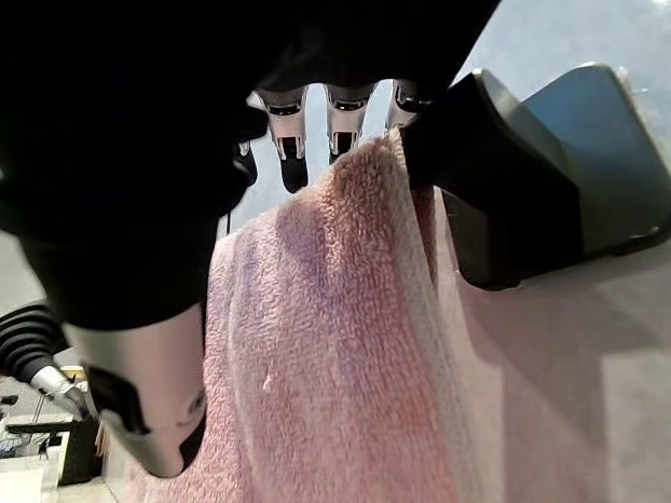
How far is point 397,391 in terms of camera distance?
0.127 m

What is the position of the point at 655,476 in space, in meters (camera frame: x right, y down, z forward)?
(0.123, 0.086, 0.129)

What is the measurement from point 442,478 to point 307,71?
141 millimetres

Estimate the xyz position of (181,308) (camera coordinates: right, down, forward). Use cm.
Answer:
(-3.1, 1.1, 6.6)

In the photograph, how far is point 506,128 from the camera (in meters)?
0.118

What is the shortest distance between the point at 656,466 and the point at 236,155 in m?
0.186

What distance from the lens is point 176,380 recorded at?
0.069m

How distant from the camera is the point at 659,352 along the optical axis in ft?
0.454

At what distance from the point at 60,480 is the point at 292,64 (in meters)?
0.918

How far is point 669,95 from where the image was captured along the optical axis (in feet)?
0.540

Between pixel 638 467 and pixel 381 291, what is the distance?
0.124 metres

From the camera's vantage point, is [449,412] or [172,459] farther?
[449,412]

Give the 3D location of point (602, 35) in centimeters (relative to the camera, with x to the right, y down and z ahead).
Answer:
(14.8, -12.0, 19.9)

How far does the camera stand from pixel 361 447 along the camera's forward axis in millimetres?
132

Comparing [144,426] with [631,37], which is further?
[631,37]

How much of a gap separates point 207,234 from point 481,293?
0.160 meters

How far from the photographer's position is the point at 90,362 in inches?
2.61

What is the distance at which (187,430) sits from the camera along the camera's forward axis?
7.6 cm

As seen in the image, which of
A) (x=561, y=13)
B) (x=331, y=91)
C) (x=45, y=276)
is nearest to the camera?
(x=45, y=276)

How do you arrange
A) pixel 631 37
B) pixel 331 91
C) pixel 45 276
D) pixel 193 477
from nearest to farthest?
pixel 45 276
pixel 331 91
pixel 193 477
pixel 631 37

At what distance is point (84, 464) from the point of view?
25.41 inches

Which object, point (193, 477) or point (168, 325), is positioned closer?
point (168, 325)

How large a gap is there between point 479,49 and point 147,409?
30.6 cm
